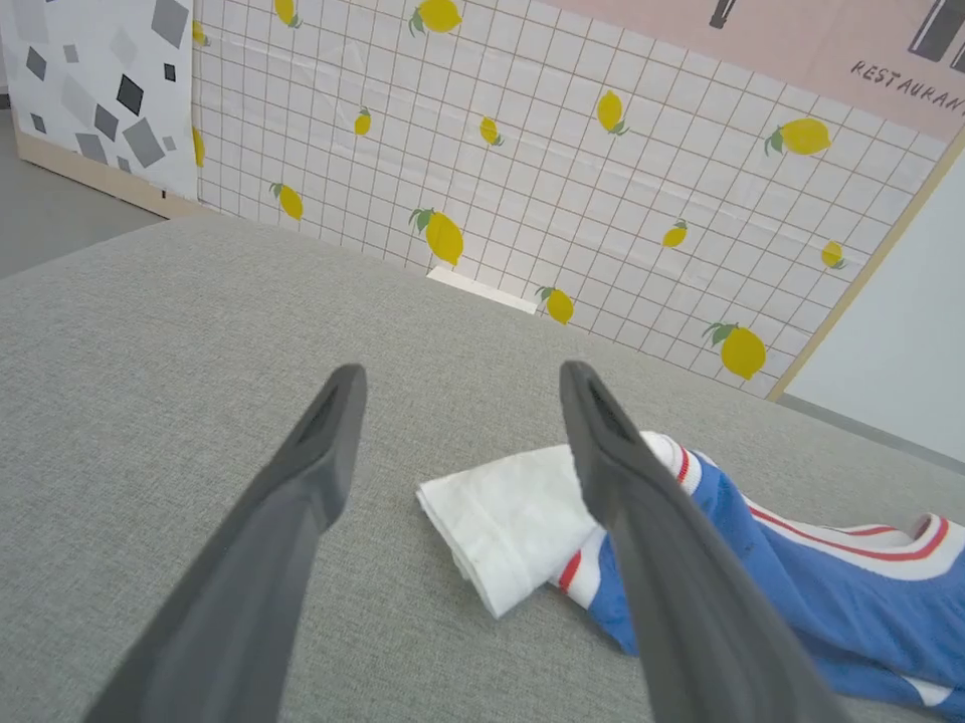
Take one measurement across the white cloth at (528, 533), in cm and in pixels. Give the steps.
Physical size: about 5.3 cm
Edges: (487, 464), (553, 575)
Size in the image = sqrt((553 - 487)^2 + (575 - 464)^2) = 129 px
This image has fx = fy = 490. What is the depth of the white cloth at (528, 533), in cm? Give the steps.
Depth = focal length * physical size / size in the image = 490 * 5.3 / 129 = 20.1 cm
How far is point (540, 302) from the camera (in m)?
0.949
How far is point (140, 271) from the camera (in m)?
0.349
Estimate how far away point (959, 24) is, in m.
0.598
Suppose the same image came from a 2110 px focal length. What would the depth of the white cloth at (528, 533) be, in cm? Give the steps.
Depth = focal length * physical size / size in the image = 2110 * 5.3 / 129 = 86.7 cm
